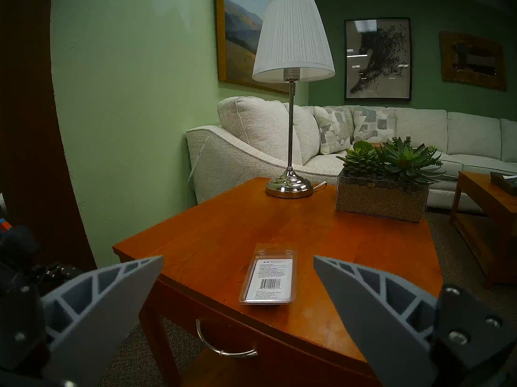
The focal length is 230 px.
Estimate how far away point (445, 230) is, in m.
1.55
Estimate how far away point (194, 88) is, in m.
1.10
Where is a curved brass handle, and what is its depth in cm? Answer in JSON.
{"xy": [251, 352], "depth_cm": 28.8}
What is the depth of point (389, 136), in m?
2.22
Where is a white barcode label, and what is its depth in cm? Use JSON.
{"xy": [270, 285], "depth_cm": 29.6}
